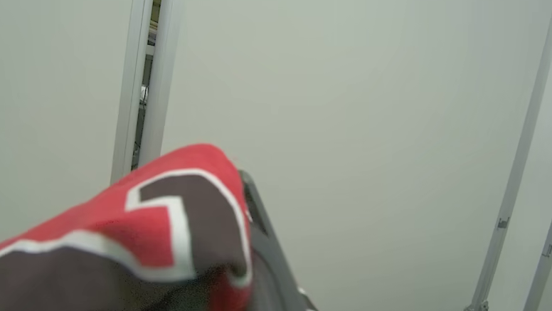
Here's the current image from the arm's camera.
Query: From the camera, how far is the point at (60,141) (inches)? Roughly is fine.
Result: 20 in
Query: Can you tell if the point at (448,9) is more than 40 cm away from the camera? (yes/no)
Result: yes
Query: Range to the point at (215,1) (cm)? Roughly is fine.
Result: 58 cm
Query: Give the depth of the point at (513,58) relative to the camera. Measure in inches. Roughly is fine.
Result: 38 in
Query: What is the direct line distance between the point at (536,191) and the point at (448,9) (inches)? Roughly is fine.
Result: 24 in
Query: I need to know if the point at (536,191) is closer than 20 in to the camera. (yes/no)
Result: no
